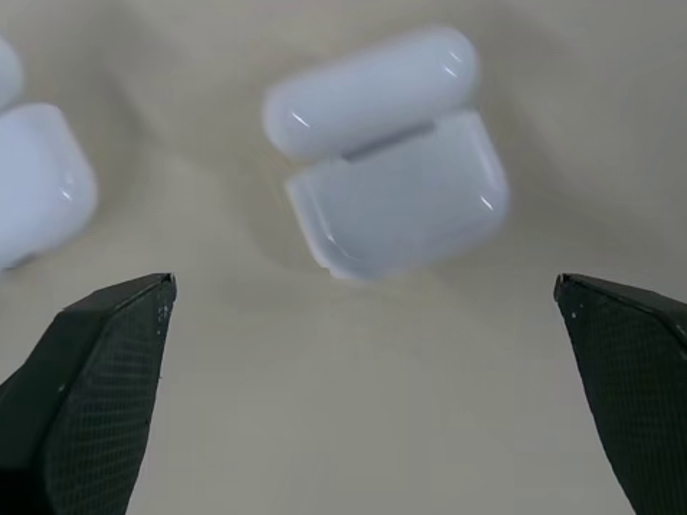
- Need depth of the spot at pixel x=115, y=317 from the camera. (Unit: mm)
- 74 millimeters
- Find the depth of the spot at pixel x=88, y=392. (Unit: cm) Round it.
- 6 centimeters
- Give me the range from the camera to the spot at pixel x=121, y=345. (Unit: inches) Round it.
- 3 inches
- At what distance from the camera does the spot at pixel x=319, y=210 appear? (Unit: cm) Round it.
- 14 centimeters
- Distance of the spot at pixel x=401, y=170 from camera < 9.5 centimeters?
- Nope
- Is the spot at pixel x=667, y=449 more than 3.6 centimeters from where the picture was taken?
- Yep
